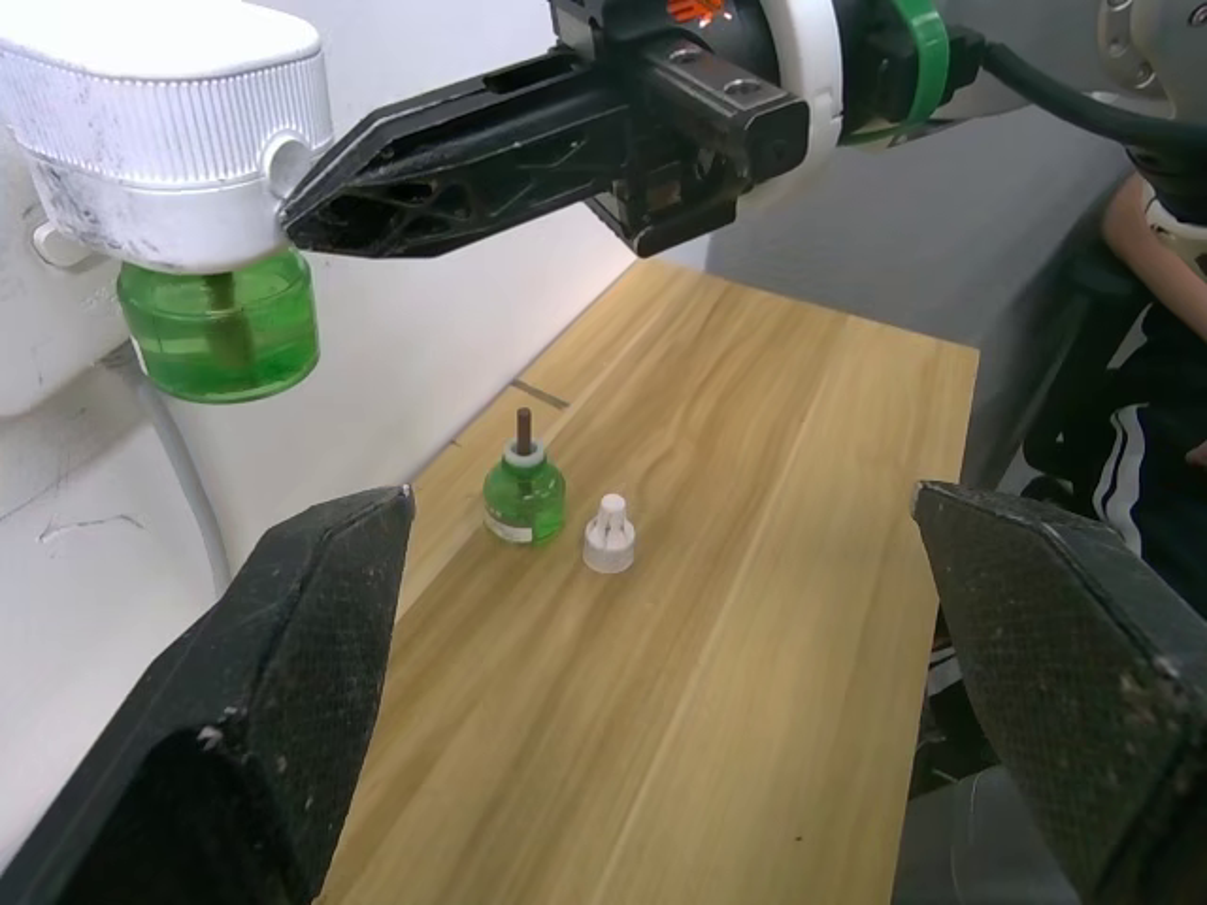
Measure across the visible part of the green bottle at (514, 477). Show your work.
Physical span ≈ 4.0 cm
Edge pixels: (487, 477), (562, 477)
Span in the image = 562 - 487 = 75 px
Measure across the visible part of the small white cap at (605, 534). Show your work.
Physical span ≈ 2.6 cm
Edge pixels: (585, 534), (634, 534)
Span in the image = 634 - 585 = 49 px
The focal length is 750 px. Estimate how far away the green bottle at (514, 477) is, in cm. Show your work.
Depth = focal length * physical span / span in the image = 750 * 4.0 / 75 = 40.0 cm
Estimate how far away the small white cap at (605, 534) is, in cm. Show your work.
Depth = focal length * physical span / span in the image = 750 * 2.6 / 49 = 39.8 cm
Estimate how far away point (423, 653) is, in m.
0.367
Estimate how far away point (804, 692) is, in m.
0.356
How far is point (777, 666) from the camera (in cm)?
36.8
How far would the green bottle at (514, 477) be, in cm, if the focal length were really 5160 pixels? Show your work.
Depth = focal length * physical span / span in the image = 5160 * 4.0 / 75 = 275.2 cm
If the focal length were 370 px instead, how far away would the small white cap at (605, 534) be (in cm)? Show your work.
Depth = focal length * physical span / span in the image = 370 * 2.6 / 49 = 19.6 cm
